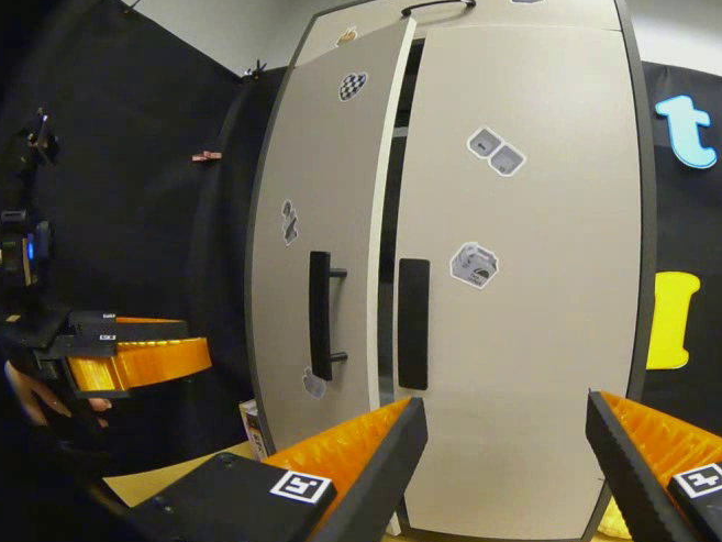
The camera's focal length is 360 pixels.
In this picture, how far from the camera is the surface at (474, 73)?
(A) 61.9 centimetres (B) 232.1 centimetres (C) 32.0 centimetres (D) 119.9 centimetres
C

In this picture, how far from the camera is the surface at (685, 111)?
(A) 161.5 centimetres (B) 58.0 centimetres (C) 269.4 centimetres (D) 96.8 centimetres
B

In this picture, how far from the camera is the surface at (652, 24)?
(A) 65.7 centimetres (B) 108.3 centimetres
A

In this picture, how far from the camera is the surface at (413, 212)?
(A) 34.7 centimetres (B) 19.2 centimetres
A

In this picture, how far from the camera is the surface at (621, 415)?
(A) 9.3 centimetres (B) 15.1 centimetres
A

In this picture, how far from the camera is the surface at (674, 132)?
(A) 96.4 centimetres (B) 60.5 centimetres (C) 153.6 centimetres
B

